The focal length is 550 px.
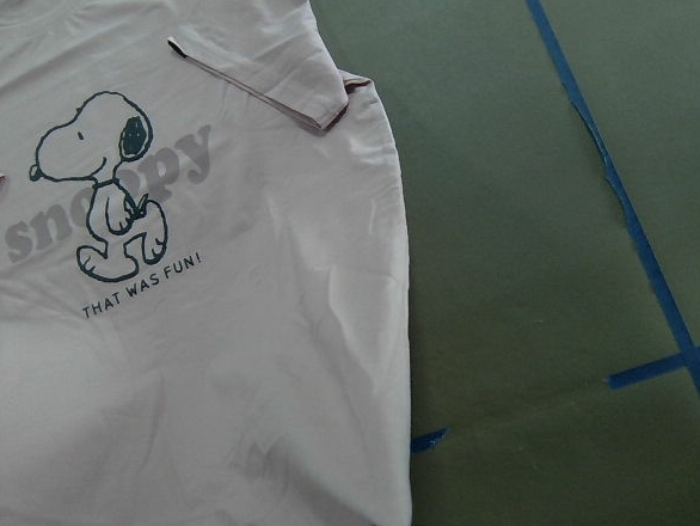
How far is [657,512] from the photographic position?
372 millimetres

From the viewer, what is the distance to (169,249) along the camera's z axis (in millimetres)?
461

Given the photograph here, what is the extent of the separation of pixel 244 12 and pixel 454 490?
43.0cm

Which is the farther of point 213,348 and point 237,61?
point 237,61

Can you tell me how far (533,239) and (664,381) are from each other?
0.133 metres

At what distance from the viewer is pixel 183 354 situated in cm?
44.3

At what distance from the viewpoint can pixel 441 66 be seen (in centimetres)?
45.0

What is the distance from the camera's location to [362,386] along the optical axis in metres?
0.371

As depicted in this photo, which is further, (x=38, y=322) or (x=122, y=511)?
(x=38, y=322)

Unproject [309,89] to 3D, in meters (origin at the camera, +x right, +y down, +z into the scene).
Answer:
(-0.034, -0.147, 0.465)

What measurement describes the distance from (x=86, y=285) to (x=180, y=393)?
0.127 metres

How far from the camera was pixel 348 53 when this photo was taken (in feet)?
1.527

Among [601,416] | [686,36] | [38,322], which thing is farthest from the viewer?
[38,322]

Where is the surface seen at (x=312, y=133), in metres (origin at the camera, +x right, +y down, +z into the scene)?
(-0.031, -0.108, 0.459)

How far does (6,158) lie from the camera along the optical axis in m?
0.504

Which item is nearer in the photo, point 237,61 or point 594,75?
point 594,75

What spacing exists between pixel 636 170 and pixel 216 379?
35.4cm

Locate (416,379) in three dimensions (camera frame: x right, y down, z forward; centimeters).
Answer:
(4.9, 8.7, 41.1)

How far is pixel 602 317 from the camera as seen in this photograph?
39.8 cm

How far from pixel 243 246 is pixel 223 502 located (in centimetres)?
19.3

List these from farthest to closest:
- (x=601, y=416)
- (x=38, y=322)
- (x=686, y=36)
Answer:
(x=38, y=322) > (x=686, y=36) > (x=601, y=416)

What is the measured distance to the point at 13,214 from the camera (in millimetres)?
491

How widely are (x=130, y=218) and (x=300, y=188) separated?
0.490 feet
